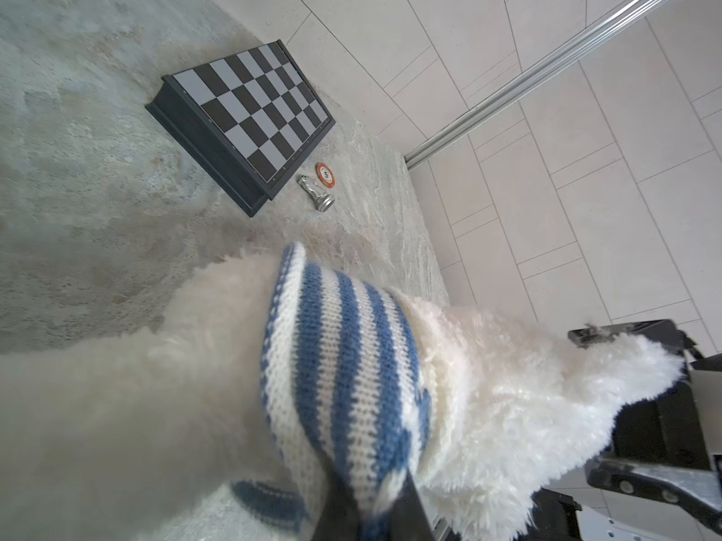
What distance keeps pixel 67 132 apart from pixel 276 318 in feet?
0.864

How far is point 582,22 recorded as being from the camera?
653mm

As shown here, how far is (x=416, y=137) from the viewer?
84.6cm

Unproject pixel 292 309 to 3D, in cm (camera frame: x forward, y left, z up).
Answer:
(9.3, 2.1, -1.1)

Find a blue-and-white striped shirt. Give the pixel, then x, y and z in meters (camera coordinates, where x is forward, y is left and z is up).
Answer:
(343, 374), at (0.083, 0.005, -0.027)

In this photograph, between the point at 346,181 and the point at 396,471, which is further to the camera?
the point at 346,181

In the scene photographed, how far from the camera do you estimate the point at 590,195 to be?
0.665m

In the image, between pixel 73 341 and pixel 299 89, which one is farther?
pixel 299 89

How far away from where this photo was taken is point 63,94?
24.4 cm

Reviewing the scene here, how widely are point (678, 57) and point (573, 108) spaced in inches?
6.86

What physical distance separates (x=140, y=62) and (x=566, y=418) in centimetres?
42.7

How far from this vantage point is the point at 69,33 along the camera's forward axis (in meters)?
0.266

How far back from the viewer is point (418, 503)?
6.7cm

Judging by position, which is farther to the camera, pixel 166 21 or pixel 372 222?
pixel 372 222

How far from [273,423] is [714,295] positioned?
2.723 feet

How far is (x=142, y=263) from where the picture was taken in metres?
0.241

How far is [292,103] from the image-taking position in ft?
1.390

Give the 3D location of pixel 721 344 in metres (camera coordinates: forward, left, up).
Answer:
(0.531, -0.673, -0.129)
